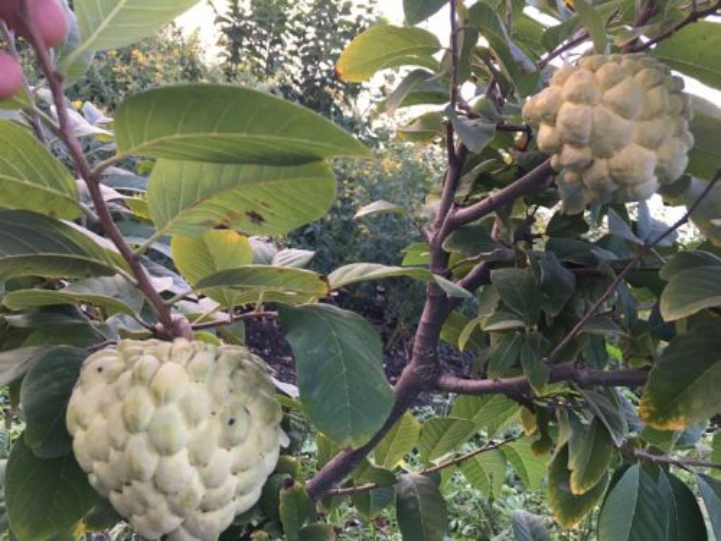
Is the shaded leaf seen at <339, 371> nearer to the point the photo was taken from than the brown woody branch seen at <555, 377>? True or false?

True

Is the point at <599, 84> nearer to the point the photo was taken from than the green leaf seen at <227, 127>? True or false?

False

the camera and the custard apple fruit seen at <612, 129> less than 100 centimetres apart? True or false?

True

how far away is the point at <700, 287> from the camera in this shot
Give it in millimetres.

687

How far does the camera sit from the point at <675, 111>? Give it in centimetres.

63.9

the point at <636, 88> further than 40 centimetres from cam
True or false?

True

